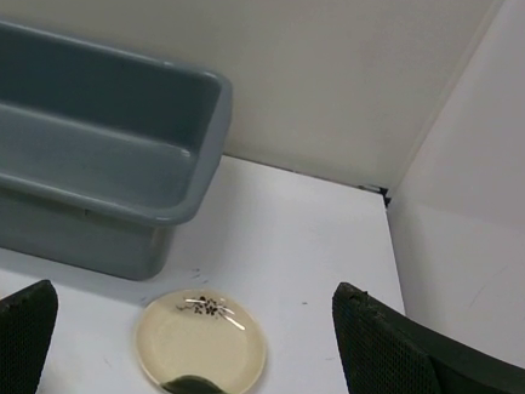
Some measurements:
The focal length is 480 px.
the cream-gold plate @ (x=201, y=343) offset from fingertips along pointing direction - 0.174 metres
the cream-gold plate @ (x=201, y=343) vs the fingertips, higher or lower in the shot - lower
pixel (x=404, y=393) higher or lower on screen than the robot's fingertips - lower
